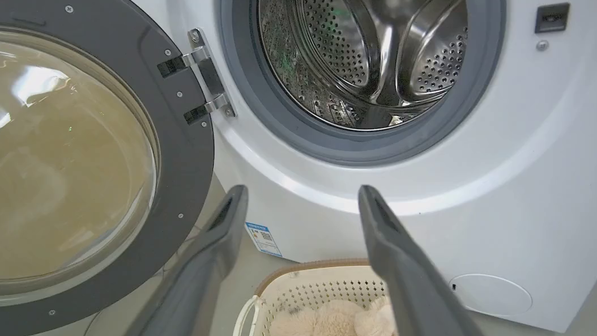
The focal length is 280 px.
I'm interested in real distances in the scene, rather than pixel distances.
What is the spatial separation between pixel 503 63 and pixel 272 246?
0.55m

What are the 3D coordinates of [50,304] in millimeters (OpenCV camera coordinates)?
(-334, 184, 352)

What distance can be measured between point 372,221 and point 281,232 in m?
0.53

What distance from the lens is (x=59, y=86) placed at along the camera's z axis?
31.0 centimetres

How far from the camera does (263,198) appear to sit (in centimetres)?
55.3

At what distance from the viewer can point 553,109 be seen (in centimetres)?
25.6

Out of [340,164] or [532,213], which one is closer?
[532,213]

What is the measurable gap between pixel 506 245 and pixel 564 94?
0.20 m

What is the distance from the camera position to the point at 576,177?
265mm

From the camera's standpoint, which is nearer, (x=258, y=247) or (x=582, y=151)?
(x=582, y=151)

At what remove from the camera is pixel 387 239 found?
8.4cm

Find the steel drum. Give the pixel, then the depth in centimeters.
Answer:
(367, 50), 66.5 centimeters

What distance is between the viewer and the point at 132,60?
0.35 m

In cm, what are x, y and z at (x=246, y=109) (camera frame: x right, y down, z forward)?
(-8.5, -9.5, 45.4)

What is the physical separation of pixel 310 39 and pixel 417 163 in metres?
0.47

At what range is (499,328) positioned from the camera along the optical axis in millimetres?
450

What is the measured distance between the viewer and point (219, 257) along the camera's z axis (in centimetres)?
8.0

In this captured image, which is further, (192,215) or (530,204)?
(192,215)
